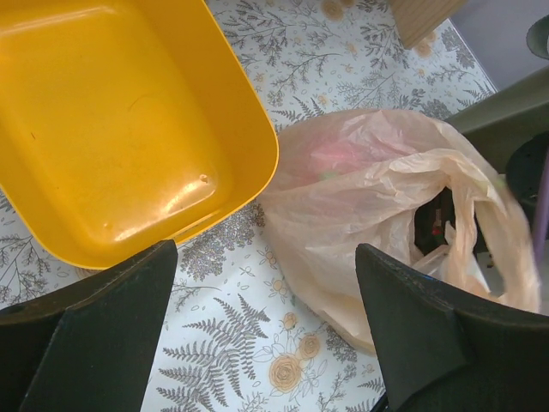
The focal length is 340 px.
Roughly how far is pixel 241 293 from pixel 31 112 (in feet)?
0.952

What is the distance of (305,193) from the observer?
1.107ft

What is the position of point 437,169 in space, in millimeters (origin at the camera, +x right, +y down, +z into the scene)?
(142, -33, 280)

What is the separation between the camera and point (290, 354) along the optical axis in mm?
390

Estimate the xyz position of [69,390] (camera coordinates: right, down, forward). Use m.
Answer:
(-0.043, 0.039, 0.072)

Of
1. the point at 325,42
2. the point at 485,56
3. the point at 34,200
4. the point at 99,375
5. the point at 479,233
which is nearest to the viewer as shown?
the point at 99,375

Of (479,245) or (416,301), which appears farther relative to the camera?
(479,245)

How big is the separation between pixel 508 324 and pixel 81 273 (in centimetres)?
35.6

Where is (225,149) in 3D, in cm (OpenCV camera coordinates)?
(-4.9, -6.8, 38.7)

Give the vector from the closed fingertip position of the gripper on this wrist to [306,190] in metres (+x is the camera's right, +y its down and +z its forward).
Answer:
(0.040, -0.037, 0.187)

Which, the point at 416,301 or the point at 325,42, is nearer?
the point at 416,301

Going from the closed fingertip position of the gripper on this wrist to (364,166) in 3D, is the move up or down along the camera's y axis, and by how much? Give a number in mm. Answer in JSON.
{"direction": "up", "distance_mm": 60}

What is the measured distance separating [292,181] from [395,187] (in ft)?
0.394

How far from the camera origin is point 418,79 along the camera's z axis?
0.565m

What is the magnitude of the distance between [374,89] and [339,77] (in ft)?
0.211

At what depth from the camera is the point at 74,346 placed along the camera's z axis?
0.072 meters

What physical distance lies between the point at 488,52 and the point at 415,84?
22.6 centimetres

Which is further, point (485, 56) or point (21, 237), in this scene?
point (485, 56)

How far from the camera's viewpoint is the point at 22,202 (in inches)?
9.36

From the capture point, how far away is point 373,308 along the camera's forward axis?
12.4 centimetres

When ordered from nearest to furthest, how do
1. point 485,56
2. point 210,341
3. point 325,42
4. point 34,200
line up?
1. point 34,200
2. point 210,341
3. point 325,42
4. point 485,56

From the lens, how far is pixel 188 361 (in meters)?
0.349

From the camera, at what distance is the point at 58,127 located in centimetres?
34.5

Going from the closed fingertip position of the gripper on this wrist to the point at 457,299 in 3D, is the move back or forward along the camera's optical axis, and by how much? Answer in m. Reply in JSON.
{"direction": "back", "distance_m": 0.066}

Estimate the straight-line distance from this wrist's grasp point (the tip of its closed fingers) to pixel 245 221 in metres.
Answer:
0.255

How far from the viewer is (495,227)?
0.882 ft

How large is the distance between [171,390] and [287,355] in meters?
0.132
